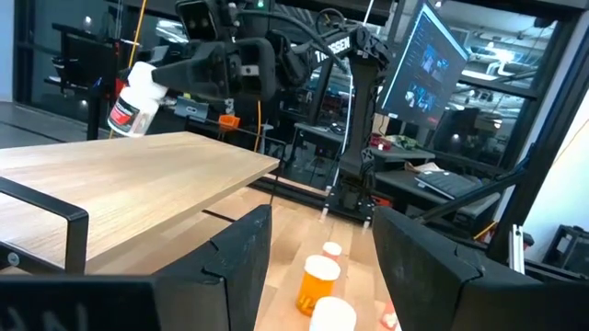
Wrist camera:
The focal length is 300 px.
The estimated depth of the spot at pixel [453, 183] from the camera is 104 cm.
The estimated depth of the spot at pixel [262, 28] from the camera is 39 cm.
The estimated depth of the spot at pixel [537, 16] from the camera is 282 cm.
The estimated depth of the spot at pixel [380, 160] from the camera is 113 cm.
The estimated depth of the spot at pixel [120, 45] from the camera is 187 cm.
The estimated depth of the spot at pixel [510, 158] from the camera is 305 cm.
